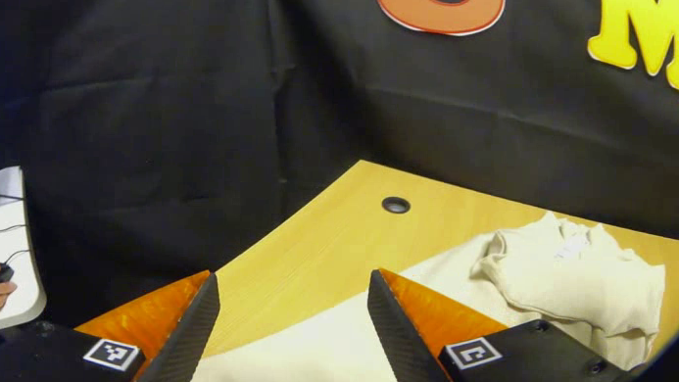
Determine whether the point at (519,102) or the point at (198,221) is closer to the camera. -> point at (519,102)
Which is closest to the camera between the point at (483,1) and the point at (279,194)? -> point at (483,1)
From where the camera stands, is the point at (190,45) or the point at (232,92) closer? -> point at (190,45)
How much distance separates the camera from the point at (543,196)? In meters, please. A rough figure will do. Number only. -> 0.59
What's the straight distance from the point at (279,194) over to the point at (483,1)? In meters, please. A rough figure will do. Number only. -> 0.81
